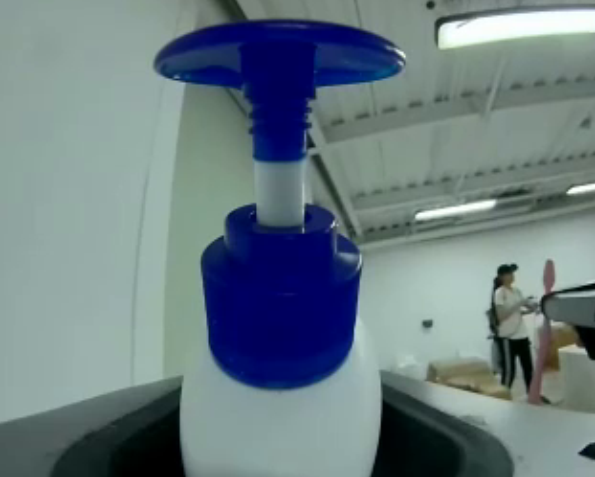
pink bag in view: NO
